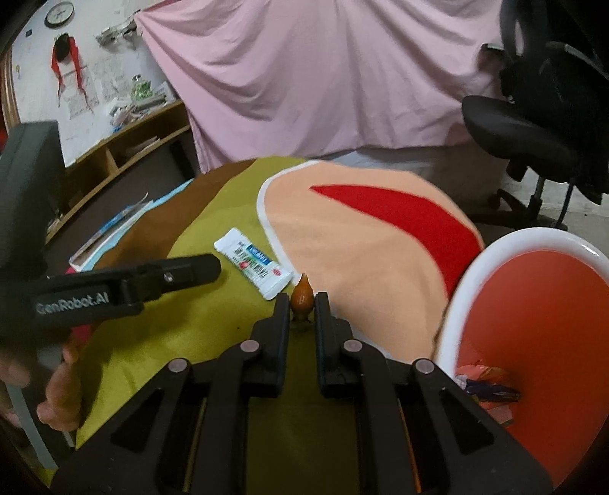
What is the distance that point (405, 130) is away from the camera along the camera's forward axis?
76.8cm

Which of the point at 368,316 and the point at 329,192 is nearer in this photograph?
the point at 368,316

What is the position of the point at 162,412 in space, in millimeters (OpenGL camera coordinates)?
(-38, -47, -43)

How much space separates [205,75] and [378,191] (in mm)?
1037

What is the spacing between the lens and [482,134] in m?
0.340

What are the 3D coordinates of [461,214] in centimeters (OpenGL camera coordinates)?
(15.8, 2.8, -18.8)

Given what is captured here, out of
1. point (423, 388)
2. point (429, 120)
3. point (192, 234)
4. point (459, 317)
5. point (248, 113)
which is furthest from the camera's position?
point (248, 113)

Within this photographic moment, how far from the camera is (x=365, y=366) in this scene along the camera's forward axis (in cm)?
6.7

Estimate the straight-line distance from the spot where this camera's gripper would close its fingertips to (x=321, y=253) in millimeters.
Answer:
38

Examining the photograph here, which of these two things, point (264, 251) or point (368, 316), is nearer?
point (368, 316)

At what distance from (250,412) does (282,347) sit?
42 mm

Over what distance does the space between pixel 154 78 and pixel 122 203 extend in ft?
2.327

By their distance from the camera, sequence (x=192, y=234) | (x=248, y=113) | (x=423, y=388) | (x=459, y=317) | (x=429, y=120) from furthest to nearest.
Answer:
(x=248, y=113) > (x=429, y=120) > (x=192, y=234) > (x=459, y=317) > (x=423, y=388)

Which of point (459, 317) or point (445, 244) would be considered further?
point (445, 244)

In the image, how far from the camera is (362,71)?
0.674 metres

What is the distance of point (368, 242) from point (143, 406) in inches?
5.60

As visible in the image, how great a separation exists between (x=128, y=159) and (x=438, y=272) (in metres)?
1.088

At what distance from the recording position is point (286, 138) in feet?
3.148

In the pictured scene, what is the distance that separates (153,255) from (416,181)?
27.5 cm

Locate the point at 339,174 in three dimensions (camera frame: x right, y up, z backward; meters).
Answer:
(0.039, 0.066, -0.220)

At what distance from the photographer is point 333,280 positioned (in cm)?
13.1

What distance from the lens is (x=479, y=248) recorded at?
0.171 metres

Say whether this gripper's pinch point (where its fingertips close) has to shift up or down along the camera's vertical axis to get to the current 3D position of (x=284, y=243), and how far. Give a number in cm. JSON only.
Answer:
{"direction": "up", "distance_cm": 3.6}

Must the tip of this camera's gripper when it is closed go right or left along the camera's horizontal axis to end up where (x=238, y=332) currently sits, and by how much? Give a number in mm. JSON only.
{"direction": "left", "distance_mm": 34}

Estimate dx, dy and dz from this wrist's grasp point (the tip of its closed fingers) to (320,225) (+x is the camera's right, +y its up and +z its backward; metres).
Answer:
(0.013, 0.049, -0.037)

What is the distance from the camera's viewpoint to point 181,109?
0.876 meters

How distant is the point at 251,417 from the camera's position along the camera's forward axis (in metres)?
0.082
